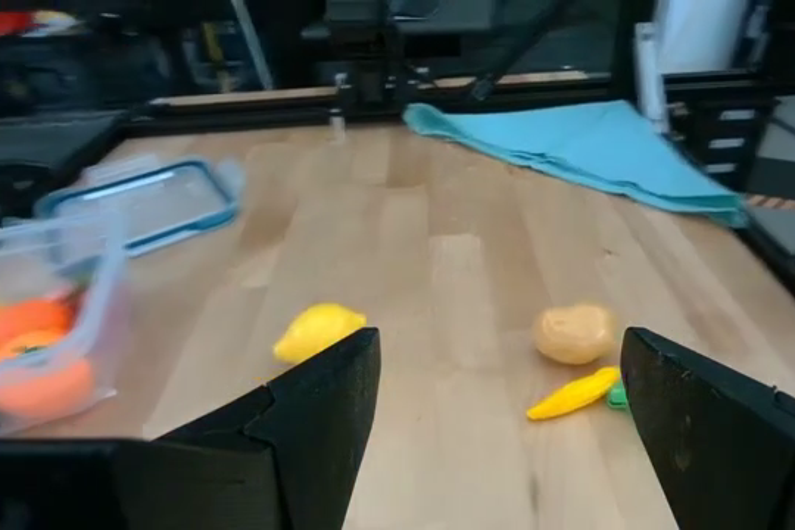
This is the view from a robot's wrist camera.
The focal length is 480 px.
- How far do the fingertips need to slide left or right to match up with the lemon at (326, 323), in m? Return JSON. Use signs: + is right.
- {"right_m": -0.094}
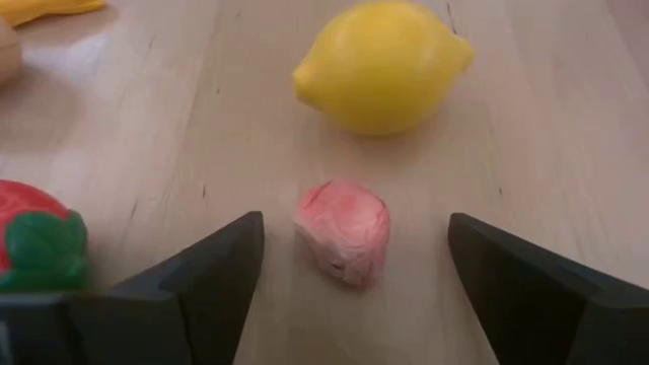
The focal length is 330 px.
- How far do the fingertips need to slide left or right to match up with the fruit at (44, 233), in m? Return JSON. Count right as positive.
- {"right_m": -0.080}
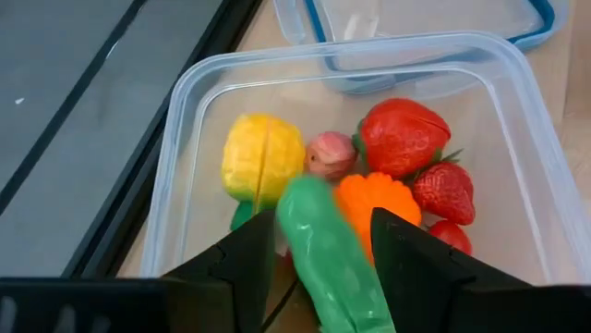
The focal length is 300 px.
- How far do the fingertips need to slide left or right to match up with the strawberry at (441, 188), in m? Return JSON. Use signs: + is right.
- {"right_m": 0.063}
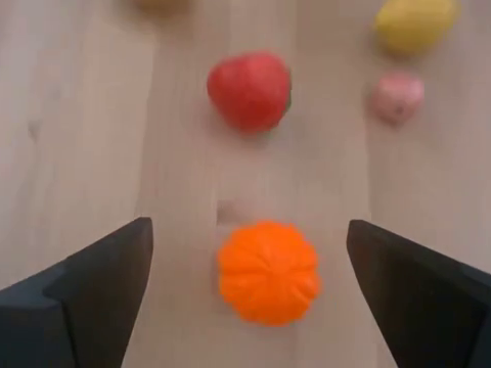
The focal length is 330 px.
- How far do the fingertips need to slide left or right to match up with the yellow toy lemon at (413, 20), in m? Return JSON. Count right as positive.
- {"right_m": 0.109}
